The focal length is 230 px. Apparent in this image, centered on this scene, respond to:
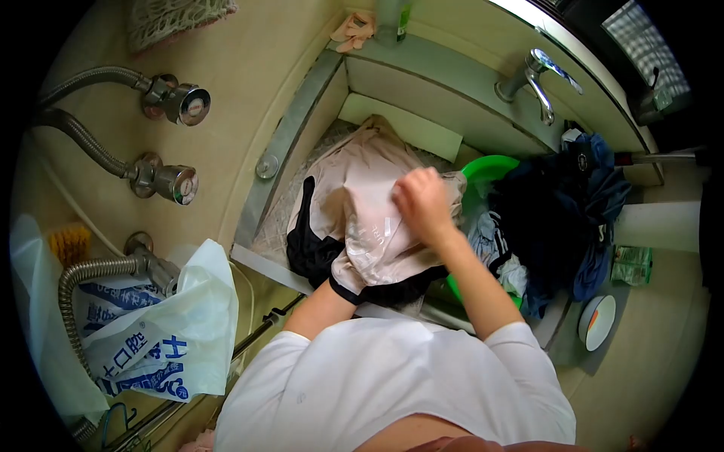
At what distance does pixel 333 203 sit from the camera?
0.414 meters

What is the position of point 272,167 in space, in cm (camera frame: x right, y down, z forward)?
(-17.0, -12.1, 39.3)

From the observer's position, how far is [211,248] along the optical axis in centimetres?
19.0

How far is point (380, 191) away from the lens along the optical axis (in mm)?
369

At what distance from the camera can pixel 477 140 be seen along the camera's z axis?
1.831 feet

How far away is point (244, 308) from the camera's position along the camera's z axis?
524 mm

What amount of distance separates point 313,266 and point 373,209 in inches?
5.27

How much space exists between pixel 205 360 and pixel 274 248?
0.842 feet

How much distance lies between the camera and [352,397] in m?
0.180

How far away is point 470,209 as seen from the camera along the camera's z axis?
0.561 m

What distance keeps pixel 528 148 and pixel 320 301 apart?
635mm

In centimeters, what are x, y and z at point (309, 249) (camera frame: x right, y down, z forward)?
(-9.9, 2.8, 40.5)

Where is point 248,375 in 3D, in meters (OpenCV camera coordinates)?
(-0.131, 0.160, 0.201)

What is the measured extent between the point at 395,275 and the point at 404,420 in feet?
0.761

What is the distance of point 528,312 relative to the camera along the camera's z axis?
467mm

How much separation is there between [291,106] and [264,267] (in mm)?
314

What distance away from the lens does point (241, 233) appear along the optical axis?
1.300 feet

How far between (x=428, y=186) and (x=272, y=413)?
1.162ft
